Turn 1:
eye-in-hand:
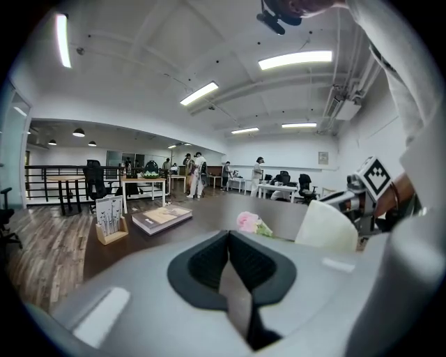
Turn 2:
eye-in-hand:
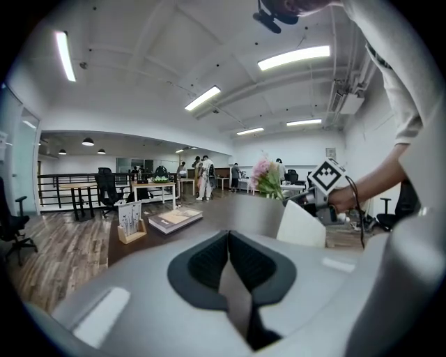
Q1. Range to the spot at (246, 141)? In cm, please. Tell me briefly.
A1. Looks like 544 centimetres.

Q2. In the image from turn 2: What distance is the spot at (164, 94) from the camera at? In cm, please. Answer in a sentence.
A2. It's 252 centimetres away.

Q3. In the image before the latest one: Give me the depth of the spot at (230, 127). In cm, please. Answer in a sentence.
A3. The camera is 457 centimetres from the spot at (230, 127).

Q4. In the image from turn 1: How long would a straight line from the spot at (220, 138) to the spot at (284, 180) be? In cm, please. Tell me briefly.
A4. 397 centimetres or so.

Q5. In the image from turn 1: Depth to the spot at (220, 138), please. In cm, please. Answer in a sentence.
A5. It's roughly 549 centimetres from the lens.

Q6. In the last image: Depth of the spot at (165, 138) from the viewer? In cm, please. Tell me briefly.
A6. About 314 centimetres.

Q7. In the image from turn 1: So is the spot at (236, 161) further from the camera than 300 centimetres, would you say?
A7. Yes.

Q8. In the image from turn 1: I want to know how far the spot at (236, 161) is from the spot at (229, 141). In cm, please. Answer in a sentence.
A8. I get 125 centimetres.

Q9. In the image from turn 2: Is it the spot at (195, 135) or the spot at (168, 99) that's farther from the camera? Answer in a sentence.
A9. The spot at (195, 135) is deeper.

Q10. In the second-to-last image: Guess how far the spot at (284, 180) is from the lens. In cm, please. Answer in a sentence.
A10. I'd estimate 304 centimetres.

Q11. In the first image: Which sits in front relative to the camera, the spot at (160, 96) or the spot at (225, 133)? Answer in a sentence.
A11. The spot at (160, 96) is nearer the lens.

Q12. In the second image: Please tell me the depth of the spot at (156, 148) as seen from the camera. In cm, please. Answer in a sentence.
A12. Its depth is about 471 centimetres.

